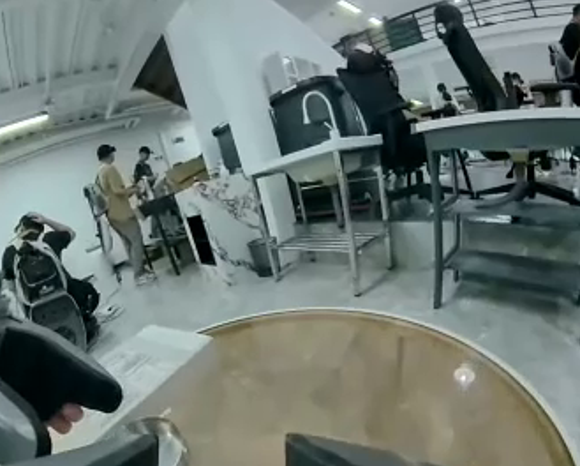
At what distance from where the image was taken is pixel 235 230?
6.851ft

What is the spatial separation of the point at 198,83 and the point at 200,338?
3046mm

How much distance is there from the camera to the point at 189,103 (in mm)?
2739

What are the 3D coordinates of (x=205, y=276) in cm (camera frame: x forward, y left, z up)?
(235.5, 77.4, -38.3)

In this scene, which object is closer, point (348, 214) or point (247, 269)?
point (348, 214)

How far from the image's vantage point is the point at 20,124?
249.6cm

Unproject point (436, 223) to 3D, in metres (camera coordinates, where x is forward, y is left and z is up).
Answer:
(1.143, -0.619, 0.061)

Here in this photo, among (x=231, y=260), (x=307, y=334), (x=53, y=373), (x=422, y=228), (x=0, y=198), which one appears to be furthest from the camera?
(x=0, y=198)

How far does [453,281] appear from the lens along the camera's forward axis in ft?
4.669

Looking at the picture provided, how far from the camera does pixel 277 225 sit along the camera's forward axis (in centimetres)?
219.7

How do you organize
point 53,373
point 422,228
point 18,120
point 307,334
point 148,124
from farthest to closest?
point 148,124
point 18,120
point 422,228
point 307,334
point 53,373

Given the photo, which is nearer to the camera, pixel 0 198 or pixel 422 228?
pixel 422 228

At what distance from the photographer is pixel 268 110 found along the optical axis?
2178 mm

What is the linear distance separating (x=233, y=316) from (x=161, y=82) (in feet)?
12.955

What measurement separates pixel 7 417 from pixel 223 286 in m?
2.092

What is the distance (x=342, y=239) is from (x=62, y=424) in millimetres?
1909

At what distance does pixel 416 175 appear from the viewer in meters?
1.876

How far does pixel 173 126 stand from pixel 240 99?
13.105ft

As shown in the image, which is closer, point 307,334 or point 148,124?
point 307,334

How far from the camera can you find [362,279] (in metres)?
1.683

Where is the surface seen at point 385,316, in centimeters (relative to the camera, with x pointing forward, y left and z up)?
(40.0, -15.0, -12.1)

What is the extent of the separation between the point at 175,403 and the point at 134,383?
0.203ft

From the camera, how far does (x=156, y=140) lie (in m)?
4.975
